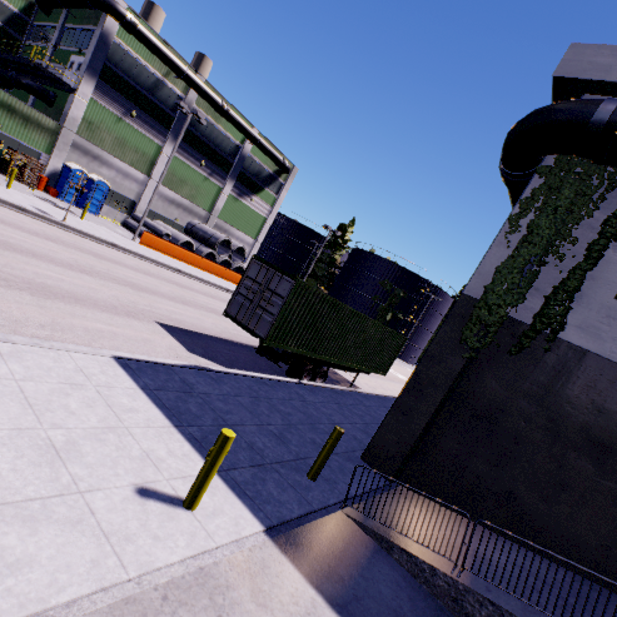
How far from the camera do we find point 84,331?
9509 mm

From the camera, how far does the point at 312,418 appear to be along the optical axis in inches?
452

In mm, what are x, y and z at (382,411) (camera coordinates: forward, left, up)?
(17733, -3216, -4620)

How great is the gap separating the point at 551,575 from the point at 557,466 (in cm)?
216

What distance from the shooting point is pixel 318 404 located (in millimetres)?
13235

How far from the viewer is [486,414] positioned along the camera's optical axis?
31.6 feet

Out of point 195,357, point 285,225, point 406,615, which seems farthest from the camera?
point 285,225

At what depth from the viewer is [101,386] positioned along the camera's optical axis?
6872mm

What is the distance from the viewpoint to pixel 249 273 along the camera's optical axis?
45.8 feet

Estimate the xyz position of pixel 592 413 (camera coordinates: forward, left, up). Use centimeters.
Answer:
(867, -590, -224)

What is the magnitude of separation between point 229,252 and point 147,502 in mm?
36422

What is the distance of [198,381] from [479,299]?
6.96m

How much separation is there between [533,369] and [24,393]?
10.0 metres

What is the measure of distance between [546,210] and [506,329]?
2743 mm

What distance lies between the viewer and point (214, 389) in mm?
9582

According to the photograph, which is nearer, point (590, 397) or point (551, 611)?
point (551, 611)

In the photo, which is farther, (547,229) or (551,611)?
(547,229)

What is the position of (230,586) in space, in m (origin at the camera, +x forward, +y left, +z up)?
(4.23, 0.89, -3.16)

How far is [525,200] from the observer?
990 centimetres

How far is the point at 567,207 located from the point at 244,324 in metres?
9.24

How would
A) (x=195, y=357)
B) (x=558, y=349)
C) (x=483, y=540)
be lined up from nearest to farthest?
(x=483, y=540), (x=558, y=349), (x=195, y=357)

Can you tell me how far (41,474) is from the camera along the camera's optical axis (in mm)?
4243

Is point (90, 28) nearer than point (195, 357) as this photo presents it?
No
